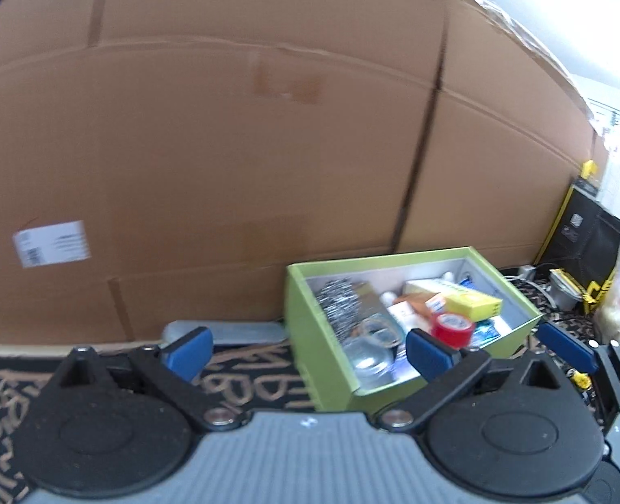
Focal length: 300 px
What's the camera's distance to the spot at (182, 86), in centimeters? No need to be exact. About 20 cm
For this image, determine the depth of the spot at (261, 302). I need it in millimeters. About 347 mm
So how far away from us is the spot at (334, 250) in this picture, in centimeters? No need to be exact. About 35 cm
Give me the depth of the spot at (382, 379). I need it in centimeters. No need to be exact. About 23 cm
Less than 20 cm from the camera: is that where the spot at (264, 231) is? No
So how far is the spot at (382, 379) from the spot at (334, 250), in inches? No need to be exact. About 6 in
